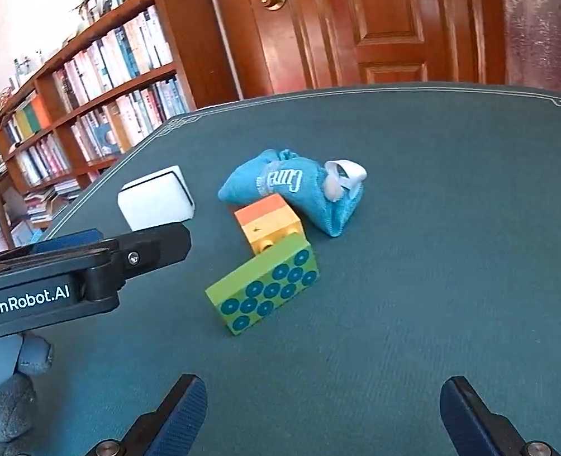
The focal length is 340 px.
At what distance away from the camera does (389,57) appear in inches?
33.92

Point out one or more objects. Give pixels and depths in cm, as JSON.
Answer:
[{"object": "orange-yellow brick", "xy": [267, 227], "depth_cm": 19.8}]

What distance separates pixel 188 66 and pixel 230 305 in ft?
3.012

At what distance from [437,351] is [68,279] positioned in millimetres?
152

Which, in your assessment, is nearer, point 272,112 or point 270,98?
point 272,112

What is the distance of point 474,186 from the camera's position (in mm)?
228

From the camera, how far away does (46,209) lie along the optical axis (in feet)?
5.311

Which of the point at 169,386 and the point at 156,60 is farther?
the point at 156,60

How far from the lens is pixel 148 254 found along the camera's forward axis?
13.8 cm

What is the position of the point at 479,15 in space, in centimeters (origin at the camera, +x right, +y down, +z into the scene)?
(49.5, -60.2, 68.2)

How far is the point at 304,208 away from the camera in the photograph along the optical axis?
0.217 meters

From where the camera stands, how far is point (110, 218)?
1.195ft

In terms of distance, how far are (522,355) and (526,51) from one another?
552mm

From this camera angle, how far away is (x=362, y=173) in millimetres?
213

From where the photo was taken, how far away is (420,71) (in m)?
0.849

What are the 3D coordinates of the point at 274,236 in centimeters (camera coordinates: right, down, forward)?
(-0.3, 0.5, 19.5)

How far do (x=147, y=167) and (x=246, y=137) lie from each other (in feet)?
0.492

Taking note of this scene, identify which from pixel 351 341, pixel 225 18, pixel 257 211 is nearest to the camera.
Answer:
pixel 351 341
